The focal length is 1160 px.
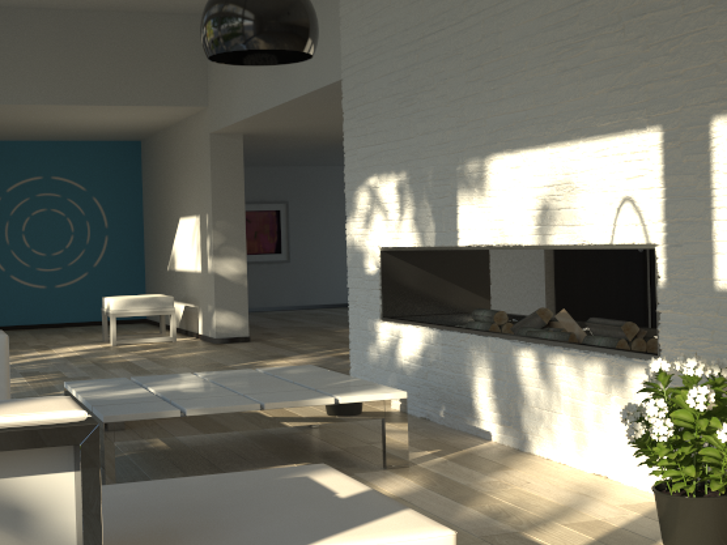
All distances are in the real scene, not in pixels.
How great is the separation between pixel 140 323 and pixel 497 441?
30.5 ft

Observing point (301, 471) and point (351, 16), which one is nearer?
point (301, 471)

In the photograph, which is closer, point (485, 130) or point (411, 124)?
point (485, 130)

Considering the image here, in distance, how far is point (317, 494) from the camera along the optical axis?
8.39 feet

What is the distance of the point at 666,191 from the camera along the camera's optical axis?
399 cm

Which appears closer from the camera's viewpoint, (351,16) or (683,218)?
(683,218)

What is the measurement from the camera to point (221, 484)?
269 centimetres

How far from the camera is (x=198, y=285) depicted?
37.1ft

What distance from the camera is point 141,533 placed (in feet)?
7.38

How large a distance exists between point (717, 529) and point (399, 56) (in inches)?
136

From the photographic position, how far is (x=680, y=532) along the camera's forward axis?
132 inches

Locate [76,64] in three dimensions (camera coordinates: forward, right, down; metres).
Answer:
(10.22, -2.55, -1.85)

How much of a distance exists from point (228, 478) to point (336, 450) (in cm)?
242

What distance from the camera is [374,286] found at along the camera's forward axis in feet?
21.4

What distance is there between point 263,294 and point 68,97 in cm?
583

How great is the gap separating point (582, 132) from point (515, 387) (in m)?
1.19

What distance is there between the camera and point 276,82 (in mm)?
8665

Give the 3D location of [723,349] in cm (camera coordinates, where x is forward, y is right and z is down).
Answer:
(374, 115, 25)

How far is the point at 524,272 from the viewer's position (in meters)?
9.15

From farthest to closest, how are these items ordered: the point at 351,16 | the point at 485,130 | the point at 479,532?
1. the point at 351,16
2. the point at 485,130
3. the point at 479,532

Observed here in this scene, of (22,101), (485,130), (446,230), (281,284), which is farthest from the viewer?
(281,284)

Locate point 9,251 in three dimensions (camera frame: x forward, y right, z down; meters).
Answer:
(13.34, -4.10, -0.24)

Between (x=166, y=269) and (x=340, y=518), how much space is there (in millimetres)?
10600
